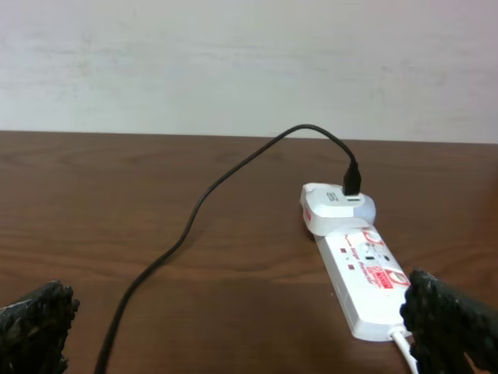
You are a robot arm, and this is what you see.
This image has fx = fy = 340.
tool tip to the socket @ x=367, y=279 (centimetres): 24.3
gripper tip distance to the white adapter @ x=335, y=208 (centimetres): 26.7
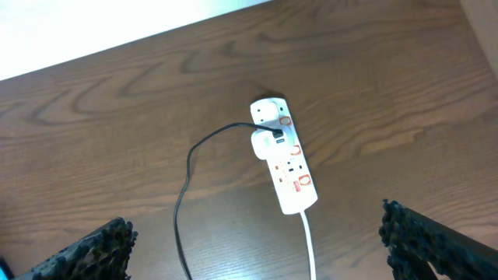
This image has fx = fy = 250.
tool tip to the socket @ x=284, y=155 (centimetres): 35.3
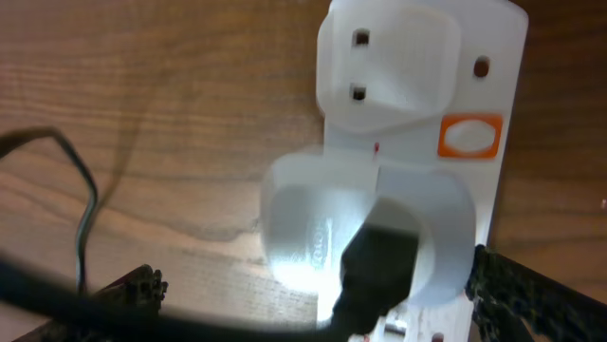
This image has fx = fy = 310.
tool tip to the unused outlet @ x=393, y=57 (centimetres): 7.9
